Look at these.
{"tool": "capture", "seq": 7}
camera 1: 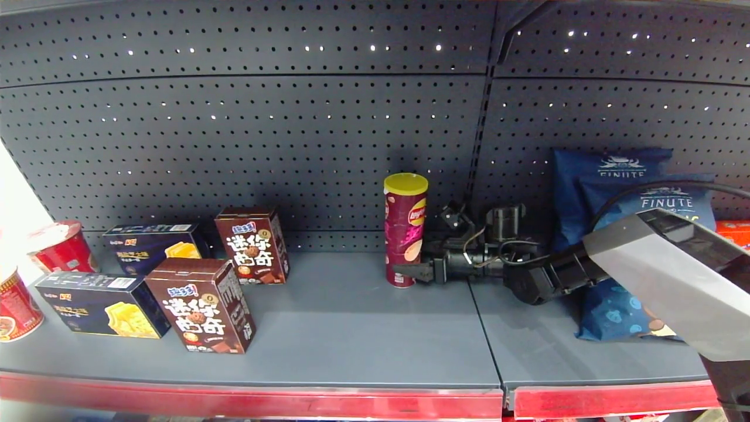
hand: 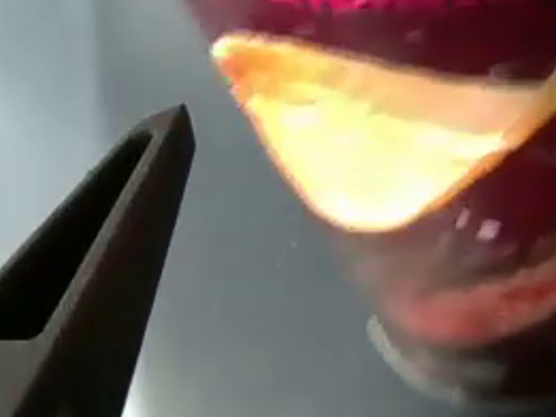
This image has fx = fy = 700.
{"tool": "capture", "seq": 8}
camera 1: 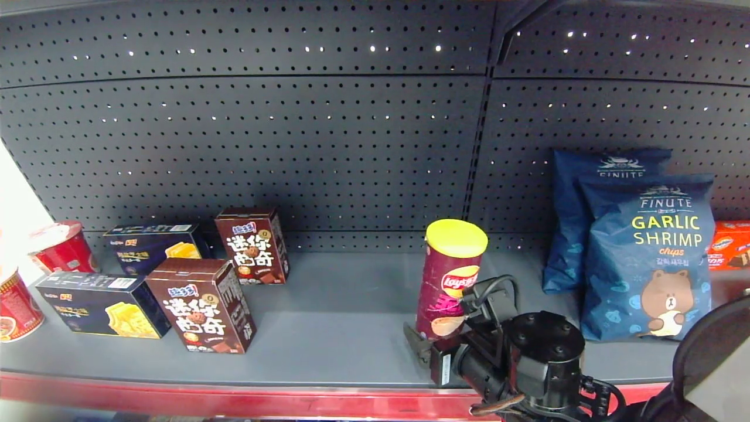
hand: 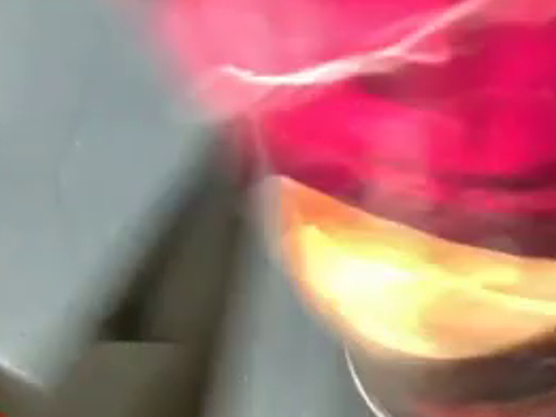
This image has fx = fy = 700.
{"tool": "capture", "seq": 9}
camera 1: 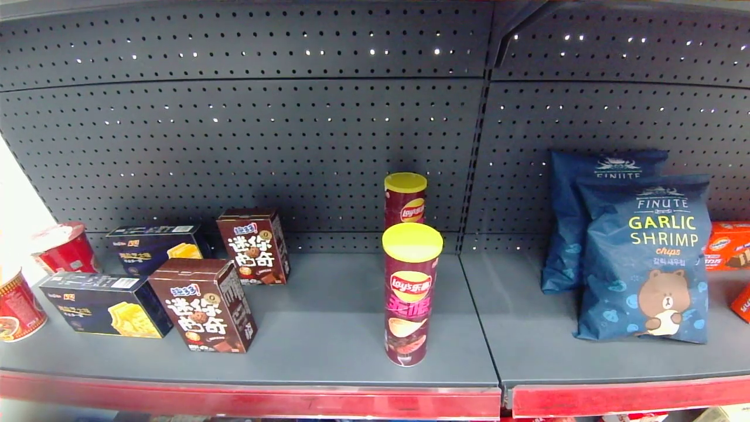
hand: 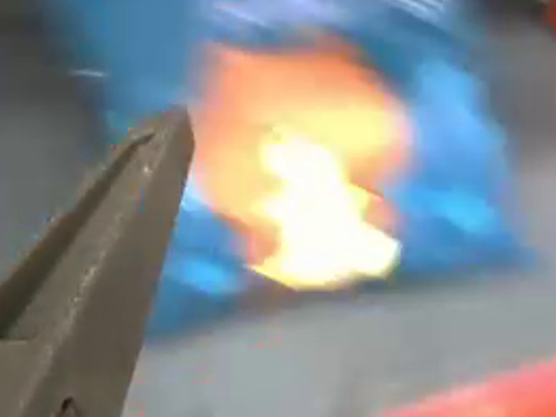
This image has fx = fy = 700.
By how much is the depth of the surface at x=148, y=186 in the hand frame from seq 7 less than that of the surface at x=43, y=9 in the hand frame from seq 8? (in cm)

18.5 cm.

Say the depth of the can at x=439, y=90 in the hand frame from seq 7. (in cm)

About 6.8 cm.

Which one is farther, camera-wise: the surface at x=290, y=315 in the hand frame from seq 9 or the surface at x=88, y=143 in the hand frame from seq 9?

The surface at x=88, y=143 in the hand frame from seq 9.

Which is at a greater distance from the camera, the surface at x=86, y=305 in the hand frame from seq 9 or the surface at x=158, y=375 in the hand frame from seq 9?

The surface at x=158, y=375 in the hand frame from seq 9.

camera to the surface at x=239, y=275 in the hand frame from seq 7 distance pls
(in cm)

About 20.2 cm.

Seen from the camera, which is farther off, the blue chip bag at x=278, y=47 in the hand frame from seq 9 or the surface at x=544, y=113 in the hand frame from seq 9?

The surface at x=544, y=113 in the hand frame from seq 9.

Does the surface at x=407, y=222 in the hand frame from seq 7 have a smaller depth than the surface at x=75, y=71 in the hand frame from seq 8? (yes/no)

Yes.

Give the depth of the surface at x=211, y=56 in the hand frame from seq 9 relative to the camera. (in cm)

About 29.6 cm.

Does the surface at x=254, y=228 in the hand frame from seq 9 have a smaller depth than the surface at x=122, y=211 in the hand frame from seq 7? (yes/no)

No.

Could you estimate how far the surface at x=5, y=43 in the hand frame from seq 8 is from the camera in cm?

About 28.9 cm.

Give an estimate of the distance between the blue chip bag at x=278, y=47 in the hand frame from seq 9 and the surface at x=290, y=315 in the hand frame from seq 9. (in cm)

About 13.3 cm.

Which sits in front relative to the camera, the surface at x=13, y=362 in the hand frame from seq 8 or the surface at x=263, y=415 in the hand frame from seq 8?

The surface at x=263, y=415 in the hand frame from seq 8.

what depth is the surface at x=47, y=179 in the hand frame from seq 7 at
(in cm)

About 25.2 cm.

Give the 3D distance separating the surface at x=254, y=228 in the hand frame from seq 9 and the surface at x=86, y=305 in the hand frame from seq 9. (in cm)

About 21.9 cm.

